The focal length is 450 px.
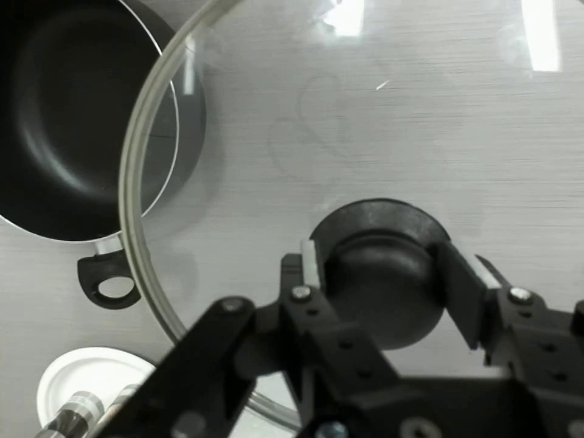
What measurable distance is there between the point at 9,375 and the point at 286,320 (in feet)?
2.277

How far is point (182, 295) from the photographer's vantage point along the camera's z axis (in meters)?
0.561

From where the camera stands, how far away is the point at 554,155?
44.3 centimetres

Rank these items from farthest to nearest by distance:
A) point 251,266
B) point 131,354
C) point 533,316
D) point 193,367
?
1. point 131,354
2. point 251,266
3. point 533,316
4. point 193,367

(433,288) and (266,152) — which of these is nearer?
(433,288)

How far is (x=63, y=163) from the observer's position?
52.4 centimetres

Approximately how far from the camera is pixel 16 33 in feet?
1.504

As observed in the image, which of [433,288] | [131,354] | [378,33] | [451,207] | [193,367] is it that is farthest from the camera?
[131,354]

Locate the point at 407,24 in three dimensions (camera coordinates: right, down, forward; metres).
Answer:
(0.112, -0.189, 0.431)

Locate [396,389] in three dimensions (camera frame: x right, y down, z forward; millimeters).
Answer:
(19, 32, 82)

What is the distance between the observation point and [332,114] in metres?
0.467

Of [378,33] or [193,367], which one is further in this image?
[378,33]

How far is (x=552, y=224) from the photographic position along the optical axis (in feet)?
1.520

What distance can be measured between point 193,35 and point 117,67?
1.121 ft

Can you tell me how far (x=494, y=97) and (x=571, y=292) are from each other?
0.754 ft

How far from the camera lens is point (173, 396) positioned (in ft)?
0.287

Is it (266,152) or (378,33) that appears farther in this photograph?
(266,152)

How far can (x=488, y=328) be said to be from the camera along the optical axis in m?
0.132

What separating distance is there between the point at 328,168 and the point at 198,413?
414 mm

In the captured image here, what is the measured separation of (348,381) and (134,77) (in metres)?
0.480

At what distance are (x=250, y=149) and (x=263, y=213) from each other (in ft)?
0.240

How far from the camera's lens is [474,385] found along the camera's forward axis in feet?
0.307

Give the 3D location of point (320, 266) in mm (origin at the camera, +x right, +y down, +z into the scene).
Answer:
(10, 16, 149)
